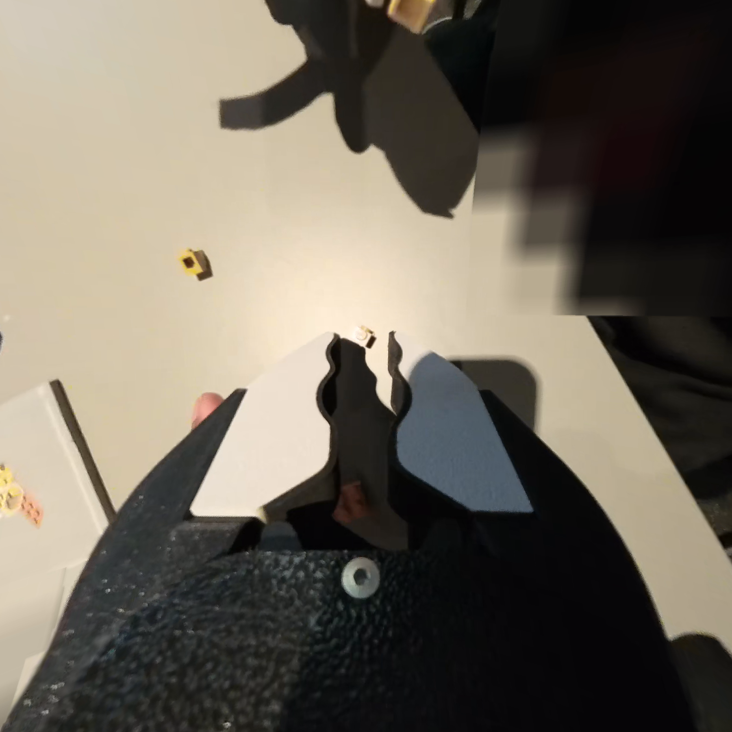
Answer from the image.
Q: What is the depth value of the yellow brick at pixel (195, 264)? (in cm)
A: 15.2 cm
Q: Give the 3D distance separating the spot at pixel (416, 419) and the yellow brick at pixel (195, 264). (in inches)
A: 5.2 in
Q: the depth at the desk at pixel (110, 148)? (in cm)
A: 16.5 cm
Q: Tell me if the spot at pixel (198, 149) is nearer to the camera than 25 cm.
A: yes
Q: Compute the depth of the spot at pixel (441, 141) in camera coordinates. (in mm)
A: 149 mm
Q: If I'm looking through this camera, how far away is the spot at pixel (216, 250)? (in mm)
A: 160 mm
